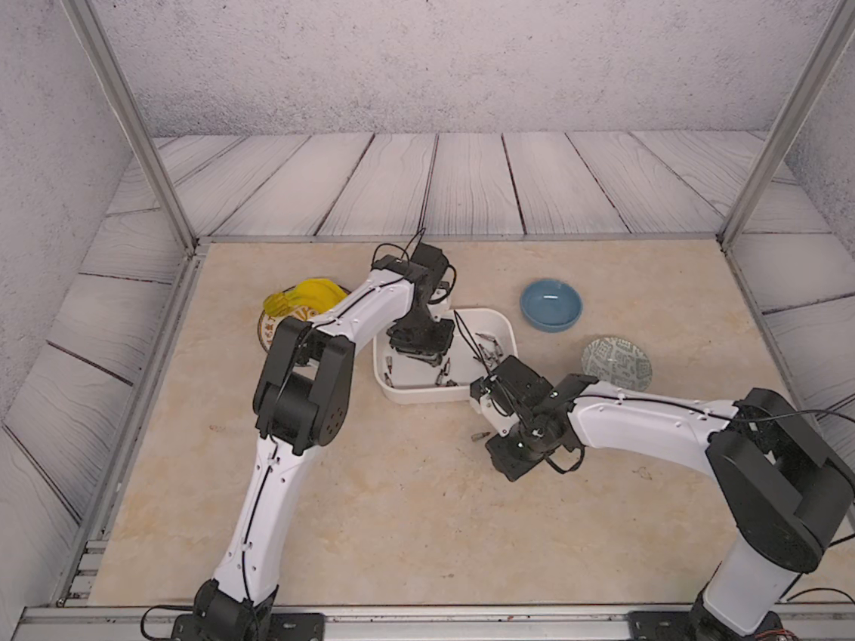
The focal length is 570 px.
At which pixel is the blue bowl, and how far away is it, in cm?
(553, 306), 109.2 cm
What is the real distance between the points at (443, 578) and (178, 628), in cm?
35.8
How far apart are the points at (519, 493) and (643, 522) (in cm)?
18.7
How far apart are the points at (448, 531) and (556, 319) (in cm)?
42.7
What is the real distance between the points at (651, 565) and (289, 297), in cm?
74.1
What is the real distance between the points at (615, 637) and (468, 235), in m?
0.786
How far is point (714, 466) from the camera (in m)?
0.476
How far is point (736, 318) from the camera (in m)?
1.102
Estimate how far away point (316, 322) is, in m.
0.657
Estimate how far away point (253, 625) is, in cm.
65.2
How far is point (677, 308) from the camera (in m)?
1.122
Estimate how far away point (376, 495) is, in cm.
88.2
